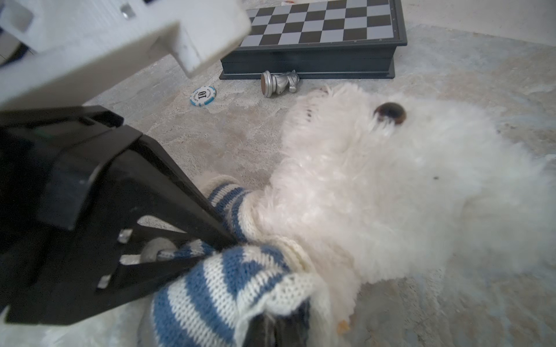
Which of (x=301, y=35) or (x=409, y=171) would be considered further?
(x=301, y=35)

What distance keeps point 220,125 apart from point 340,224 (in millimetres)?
211

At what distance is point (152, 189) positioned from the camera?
0.072 meters

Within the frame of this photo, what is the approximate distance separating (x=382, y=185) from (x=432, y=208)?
0.074 feet

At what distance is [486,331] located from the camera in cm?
12.6

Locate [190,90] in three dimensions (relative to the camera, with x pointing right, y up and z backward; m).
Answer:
(-0.124, 0.143, -0.312)

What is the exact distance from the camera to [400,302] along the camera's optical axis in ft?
0.460

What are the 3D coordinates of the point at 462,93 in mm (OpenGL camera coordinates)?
(219, 98, -220)

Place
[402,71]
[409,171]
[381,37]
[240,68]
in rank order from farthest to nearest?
[240,68] → [402,71] → [381,37] → [409,171]

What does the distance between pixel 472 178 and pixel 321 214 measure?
67mm

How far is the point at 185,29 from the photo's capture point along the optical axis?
0.069 m

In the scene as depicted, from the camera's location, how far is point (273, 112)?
255mm

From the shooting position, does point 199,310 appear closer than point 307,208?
Yes

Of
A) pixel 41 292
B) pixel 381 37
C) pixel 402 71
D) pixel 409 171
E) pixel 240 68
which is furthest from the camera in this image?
pixel 240 68

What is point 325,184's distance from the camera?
10.3 centimetres

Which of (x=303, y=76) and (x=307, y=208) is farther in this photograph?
(x=303, y=76)

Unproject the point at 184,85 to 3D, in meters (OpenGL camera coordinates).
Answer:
(-0.137, 0.155, -0.322)

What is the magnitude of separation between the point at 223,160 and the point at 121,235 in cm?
16.1

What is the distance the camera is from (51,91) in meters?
0.066

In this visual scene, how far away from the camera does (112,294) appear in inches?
3.22

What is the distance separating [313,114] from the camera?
0.364ft

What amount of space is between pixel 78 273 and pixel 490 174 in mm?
170

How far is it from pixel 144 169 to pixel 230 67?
0.909 feet
